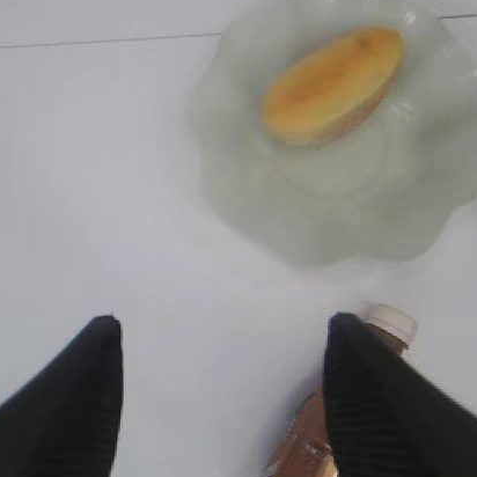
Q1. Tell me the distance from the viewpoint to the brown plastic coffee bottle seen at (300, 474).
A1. 0.349 m

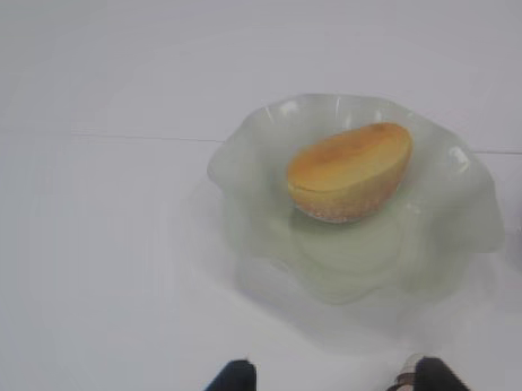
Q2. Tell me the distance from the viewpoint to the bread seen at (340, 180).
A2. 0.403 m

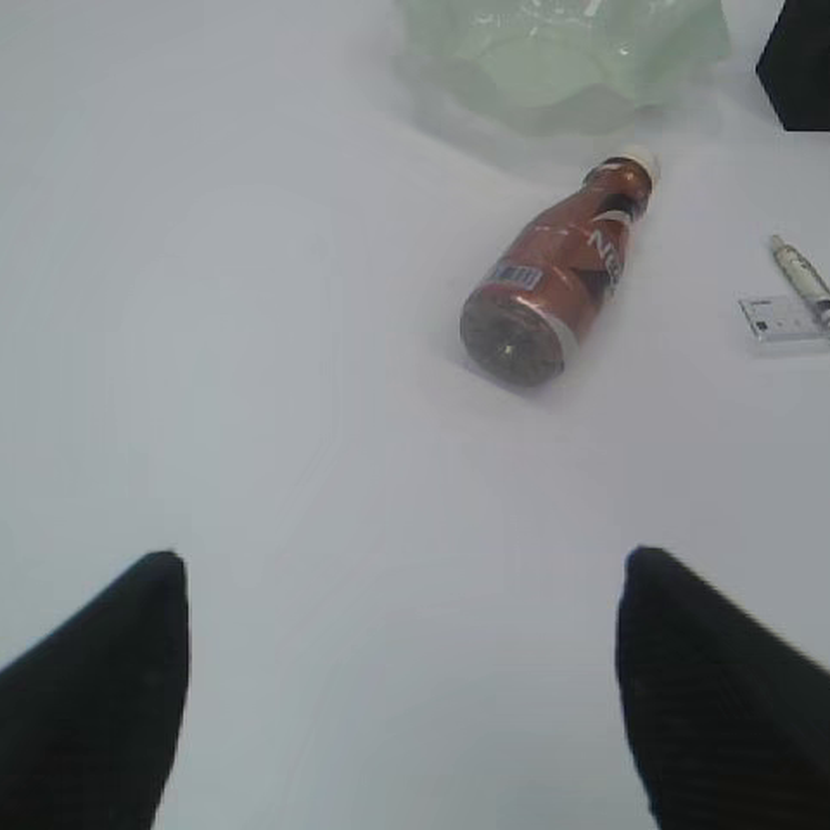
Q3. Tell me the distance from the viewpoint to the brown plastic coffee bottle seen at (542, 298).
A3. 0.386 m

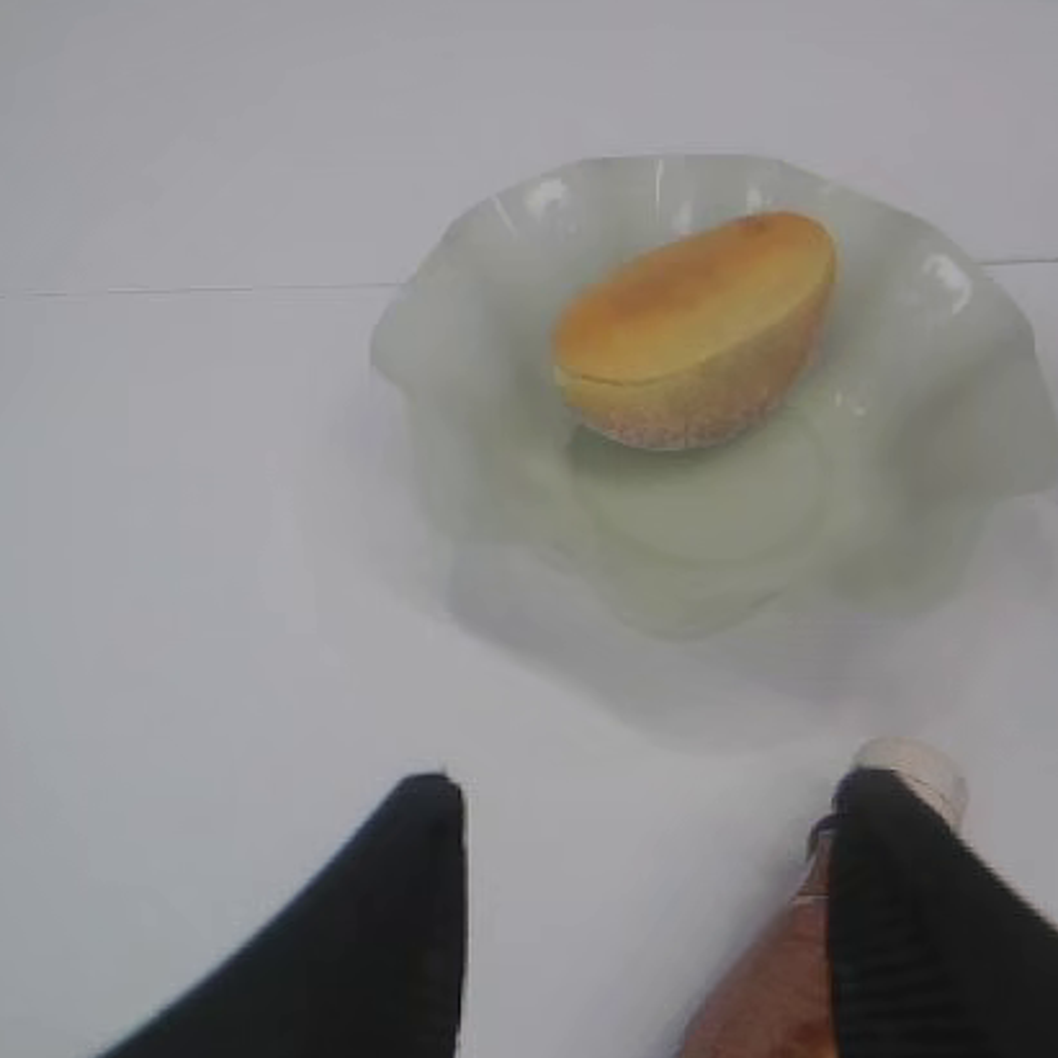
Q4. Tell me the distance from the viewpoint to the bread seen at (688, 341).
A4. 0.401 m

